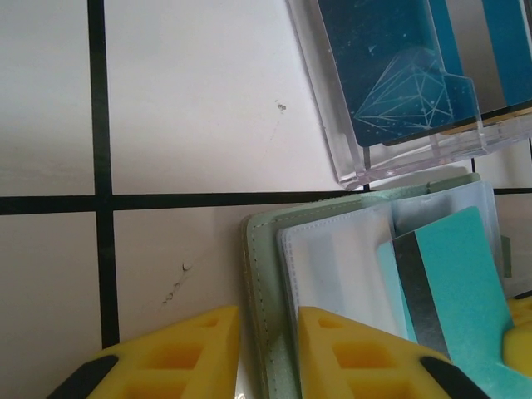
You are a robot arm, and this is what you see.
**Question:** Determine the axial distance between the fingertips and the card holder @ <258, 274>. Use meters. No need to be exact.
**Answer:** 0.01 m

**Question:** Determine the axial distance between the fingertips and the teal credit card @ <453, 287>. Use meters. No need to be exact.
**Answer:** 0.03 m

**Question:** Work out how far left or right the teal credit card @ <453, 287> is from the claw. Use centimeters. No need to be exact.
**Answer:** right 7 cm

